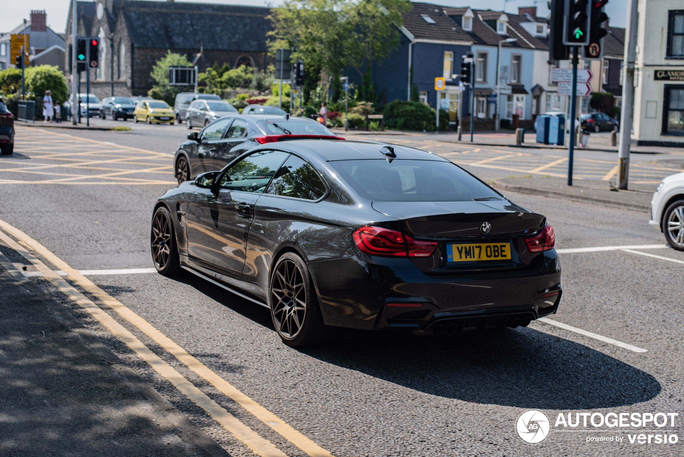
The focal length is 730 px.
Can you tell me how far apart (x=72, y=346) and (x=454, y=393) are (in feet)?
8.41

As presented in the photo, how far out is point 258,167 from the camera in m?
6.20

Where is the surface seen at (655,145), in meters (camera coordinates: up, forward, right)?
(4.12, 36.16, 15.61)

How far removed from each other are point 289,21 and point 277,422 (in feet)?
175

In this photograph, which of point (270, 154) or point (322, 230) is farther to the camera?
point (270, 154)

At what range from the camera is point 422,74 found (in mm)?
54344

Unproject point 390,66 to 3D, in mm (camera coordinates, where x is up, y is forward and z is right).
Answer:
(12439, 55594, 3685)

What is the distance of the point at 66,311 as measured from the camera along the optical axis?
19.0 ft

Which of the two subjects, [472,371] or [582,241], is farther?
[582,241]

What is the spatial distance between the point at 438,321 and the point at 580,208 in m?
10.0

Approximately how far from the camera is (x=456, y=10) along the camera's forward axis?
2281 inches

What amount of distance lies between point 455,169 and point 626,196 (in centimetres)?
1034

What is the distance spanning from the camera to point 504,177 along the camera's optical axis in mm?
18625

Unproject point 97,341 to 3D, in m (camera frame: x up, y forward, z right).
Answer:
(-0.78, 5.00, -1.69)

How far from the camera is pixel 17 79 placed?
4978 cm

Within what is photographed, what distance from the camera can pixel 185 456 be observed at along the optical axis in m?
3.38

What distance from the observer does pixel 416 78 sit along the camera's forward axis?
54.2m

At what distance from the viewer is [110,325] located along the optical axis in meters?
5.48

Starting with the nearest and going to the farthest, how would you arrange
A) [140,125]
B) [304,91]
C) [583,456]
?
1. [583,456]
2. [140,125]
3. [304,91]

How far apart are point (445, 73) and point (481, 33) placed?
569cm

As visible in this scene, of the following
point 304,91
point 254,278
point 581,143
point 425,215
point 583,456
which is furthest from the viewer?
point 304,91

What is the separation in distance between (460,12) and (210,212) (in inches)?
2160

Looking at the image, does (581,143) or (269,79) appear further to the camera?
(269,79)
